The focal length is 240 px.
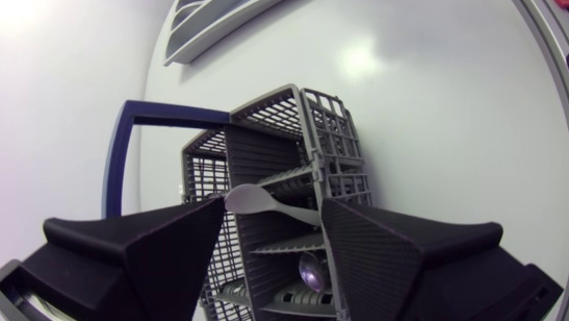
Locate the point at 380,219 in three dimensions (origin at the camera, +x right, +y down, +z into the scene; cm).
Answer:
(2.8, 1.8, 6.4)

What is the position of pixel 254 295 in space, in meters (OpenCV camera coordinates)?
(-0.022, 0.106, 0.162)

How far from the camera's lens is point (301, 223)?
0.221 metres

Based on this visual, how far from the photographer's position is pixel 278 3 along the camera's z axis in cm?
32.7

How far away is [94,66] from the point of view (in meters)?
0.522

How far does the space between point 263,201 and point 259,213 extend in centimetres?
1.8

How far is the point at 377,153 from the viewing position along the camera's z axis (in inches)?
9.03

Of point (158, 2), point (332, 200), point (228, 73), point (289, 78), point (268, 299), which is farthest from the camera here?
point (158, 2)

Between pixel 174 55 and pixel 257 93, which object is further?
pixel 174 55

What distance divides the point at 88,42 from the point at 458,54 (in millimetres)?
924

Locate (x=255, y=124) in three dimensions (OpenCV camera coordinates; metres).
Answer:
(-0.025, -0.031, 0.203)

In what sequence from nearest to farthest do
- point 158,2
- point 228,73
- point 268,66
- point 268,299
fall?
1. point 268,299
2. point 268,66
3. point 228,73
4. point 158,2

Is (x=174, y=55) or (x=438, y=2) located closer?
(x=438, y=2)

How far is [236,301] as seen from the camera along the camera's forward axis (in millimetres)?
187

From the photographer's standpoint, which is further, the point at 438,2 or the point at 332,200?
the point at 438,2

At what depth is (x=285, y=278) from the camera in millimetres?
187

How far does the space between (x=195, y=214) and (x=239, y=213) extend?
91 mm

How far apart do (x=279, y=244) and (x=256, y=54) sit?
0.948ft

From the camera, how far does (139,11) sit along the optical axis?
2.182 feet

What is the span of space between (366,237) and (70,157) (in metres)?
0.718

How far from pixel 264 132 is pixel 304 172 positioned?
0.241ft

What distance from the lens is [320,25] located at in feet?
0.910

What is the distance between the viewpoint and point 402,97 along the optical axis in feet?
0.706
